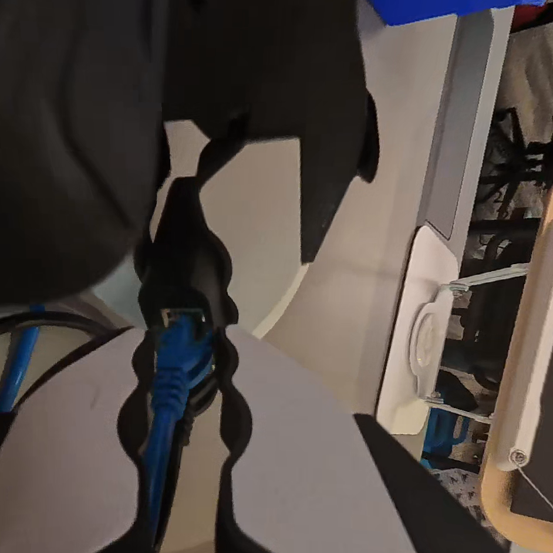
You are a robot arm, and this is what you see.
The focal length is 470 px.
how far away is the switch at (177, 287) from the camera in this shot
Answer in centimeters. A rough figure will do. 13
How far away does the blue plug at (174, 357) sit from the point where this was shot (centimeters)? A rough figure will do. 13
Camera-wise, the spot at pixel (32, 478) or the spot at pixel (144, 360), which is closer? spot at pixel (32, 478)
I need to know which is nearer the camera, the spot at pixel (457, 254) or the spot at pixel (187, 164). spot at pixel (187, 164)
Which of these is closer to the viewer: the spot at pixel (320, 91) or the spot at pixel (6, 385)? spot at pixel (320, 91)
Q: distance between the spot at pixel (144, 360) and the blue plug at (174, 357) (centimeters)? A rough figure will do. 2
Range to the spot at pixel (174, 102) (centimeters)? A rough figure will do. 11
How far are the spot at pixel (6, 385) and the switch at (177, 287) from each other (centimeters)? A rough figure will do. 10
